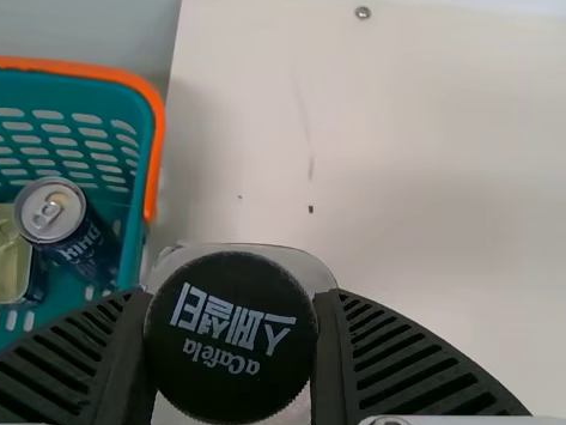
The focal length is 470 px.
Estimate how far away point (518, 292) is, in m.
0.37
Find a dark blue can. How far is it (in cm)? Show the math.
Location: (67, 224)
Edges: (49, 256), (95, 210)
Size in the image = sqrt((95 - 49)**2 + (256 - 210)**2) = 65 px
Real size ~ 5.0 cm
Distance = focal length * real size / size in the image = 470 * 5.0 / 65 = 36.2 cm
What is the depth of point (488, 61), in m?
0.44
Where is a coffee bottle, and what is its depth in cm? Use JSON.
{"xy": [231, 339], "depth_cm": 10.3}
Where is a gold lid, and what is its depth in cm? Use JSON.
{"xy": [0, 260], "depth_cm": 44.5}
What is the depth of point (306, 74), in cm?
42.1
